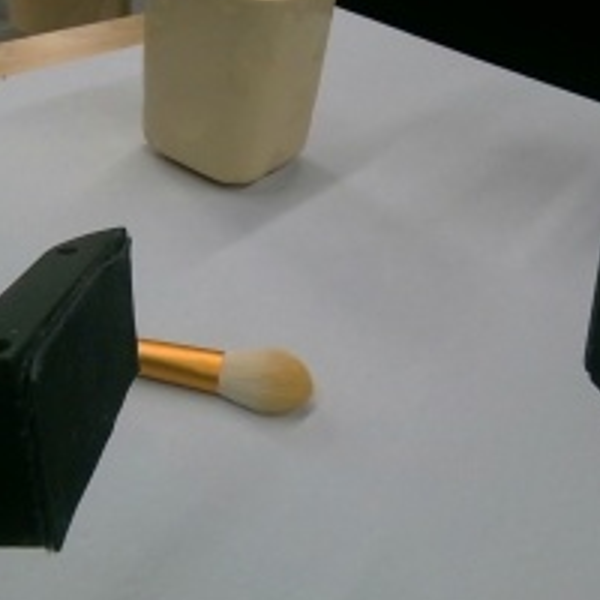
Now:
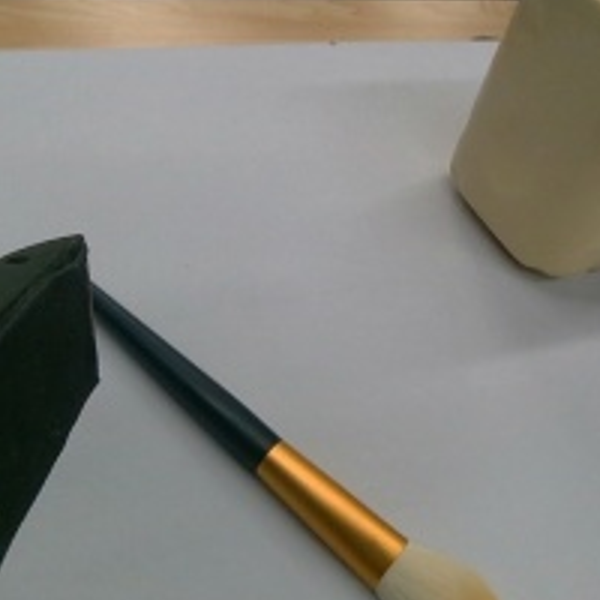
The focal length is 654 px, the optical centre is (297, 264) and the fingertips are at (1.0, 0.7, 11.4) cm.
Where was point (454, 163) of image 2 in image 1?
[146, 132]
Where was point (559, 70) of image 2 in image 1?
[193, 34]
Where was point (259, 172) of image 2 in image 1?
out of view
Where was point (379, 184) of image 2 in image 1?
[95, 165]
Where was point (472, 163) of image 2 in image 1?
[160, 125]
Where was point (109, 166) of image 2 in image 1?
out of view
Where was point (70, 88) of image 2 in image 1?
out of view
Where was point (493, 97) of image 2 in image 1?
[155, 71]
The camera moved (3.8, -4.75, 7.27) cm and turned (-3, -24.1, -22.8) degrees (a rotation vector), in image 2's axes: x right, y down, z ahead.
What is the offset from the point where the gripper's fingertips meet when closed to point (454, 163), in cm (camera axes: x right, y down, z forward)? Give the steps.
In image 1: (146, 132)
Lens distortion: small
With the camera's turn undone = (146, 132) rotated by (3, 24.1, 22.8) degrees = (490, 101)
Parallax in y = 101 - 163 = -62 px
Pixels from centre = 101 - 264 = -163 px
Depth = (focal length * move down - pixels from centre * move ahead) / parallax = (654 * (-4.75) - (-163) * 7.27) / (-62) = (-3106.5 - (-1185.01)) / (-62) = -1921.49 / (-62) = 31.0 cm
Right of the camera = (x - centre x) * depth / focal length = (454 - 297) * 31.0 / 654 = 7.4 cm
Down from the camera = (y - centre y) * depth / focal length = (163 - 264) * 31.0 / 654 = -4.8 cm
From the fingertips = (right, down, depth) - fingertips = (7.4, -4.8, 31.0) - (1.0, 0.7, 11.4) = (6.4, -5.5, 19.6) cm
Would closing now pinch that exact spot? no
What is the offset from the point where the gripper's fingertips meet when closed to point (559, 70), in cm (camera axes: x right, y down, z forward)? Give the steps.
In image 1: (193, 34)
Lens distortion: small
With the camera's turn undone = (193, 34) rotated by (3, 24.1, 22.8) degrees = (581, 15)
Parallax in y = 15 - 70 = -55 px
Pixels from centre = 15 - 264 = -249 px
Depth = (focal length * move down - pixels from centre * move ahead) / parallax = (654 * (-4.75) - (-249) * 7.27) / (-55) = (-3106.5 - (-1810.23)) / (-55) = -1296.27 / (-55) = 23.6 cm
Right of the camera = (x - centre x) * depth / focal length = (559 - 297) * 23.6 / 654 = 9.5 cm
Down from the camera = (y - centre y) * depth / focal length = (70 - 264) * 23.6 / 654 = -7.0 cm
From the fingertips = (right, down, depth) - fingertips = (9.5, -7.0, 23.6) - (1.0, 0.7, 11.4) = (8.5, -7.7, 12.2) cm
Would closing now pinch that exact spot? no
